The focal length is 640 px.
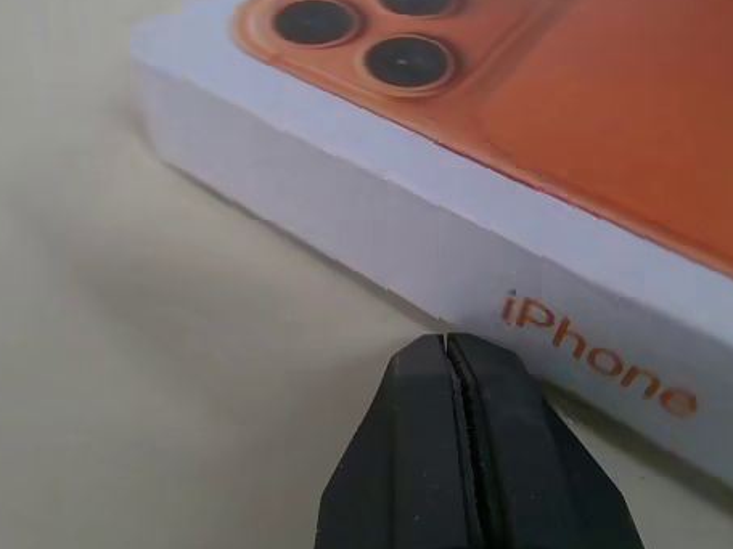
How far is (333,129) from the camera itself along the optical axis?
0.092 metres

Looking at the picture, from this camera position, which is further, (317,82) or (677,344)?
(317,82)

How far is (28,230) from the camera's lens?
0.109 m

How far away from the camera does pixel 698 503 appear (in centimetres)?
9.0

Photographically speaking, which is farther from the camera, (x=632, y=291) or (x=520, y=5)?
(x=520, y=5)

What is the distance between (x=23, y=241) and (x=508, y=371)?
8.3cm

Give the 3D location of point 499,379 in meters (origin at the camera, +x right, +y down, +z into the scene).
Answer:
(0.016, 0.013, 0.076)

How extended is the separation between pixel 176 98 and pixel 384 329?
0.050m

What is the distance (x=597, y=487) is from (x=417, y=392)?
0.022 meters

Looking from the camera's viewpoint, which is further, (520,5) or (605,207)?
(520,5)

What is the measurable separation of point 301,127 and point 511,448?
5.3 cm

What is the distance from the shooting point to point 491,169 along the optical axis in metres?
0.087

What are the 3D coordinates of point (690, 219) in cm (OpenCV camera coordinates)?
(4.2, -0.7, 8.2)

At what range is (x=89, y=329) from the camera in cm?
9.9

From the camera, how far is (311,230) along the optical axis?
104mm

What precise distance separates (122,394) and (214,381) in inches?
0.52

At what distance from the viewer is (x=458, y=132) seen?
0.091 meters

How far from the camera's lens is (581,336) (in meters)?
0.083

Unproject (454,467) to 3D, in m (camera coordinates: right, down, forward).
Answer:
(0.009, 0.019, 0.063)

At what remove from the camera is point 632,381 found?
8.2cm

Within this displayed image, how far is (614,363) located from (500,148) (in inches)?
1.31
